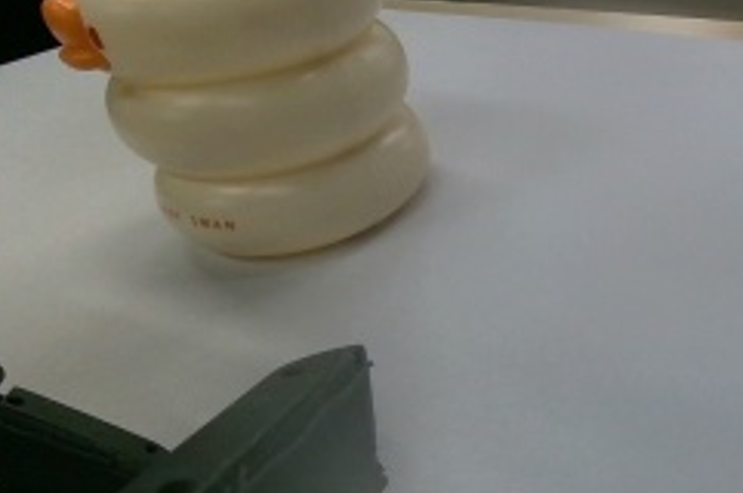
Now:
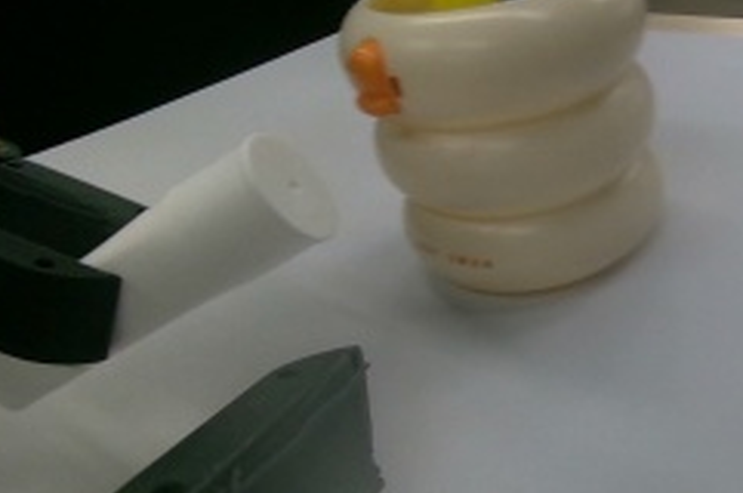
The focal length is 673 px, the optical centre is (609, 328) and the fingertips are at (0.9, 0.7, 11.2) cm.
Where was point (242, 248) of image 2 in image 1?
out of view
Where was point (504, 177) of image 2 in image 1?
[235, 134]
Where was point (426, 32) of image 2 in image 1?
out of view
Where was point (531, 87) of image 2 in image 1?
[254, 41]
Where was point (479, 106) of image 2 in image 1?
[201, 59]
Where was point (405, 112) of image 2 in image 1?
[114, 66]
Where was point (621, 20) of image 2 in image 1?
out of view
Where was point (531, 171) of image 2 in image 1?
[266, 128]
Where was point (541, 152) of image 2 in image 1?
[280, 109]
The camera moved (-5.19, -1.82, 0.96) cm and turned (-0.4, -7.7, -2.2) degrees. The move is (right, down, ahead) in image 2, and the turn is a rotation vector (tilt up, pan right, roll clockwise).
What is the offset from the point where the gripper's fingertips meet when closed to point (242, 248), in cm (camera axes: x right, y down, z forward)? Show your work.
In image 1: out of view, so can't triangulate
Depth ≈ 13.2 cm
Right of the camera = (x - centre x) · depth / focal length = (242 - 609) · 13.2 / 673 = -7.2 cm
Down from the camera = (y - centre y) · depth / focal length = (248 - 328) · 13.2 / 673 = -1.6 cm
From the fingertips = (right, down, depth) - fingertips = (-7.2, -1.6, 13.2) - (0.9, 0.7, 11.2) = (-8.1, -2.3, 2.0) cm
Between the fingers? no
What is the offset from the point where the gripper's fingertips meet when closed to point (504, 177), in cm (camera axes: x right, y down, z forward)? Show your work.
In image 1: (235, 134)
Lens distortion: small
With the camera's turn undone = (235, 134) rotated by (0.4, 7.7, 2.2) degrees = (352, 129)
Disparity in x = 352 - 504 = -152 px
Pixels from centre = 352 - 609 = -257 px
Depth = (focal length · move right - pixels from centre · move ahead) / disparity = (673 · (-5.19) - (-257) · 0.96) / (-152) = (-3492.87 - (-246.72)) / (-152) = -3246.15 / (-152) = 21.4 cm
Right of the camera = (x - centre x) · depth / focal length = (504 - 609) · 21.4 / 673 = -3.3 cm
Down from the camera = (y - centre y) · depth / focal length = (177 - 328) · 21.4 / 673 = -4.8 cm
From the fingertips = (right, down, depth) - fingertips = (-3.3, -4.8, 21.4) - (0.9, 0.7, 11.2) = (-4.2, -5.5, 10.2) cm
Between the fingers? no
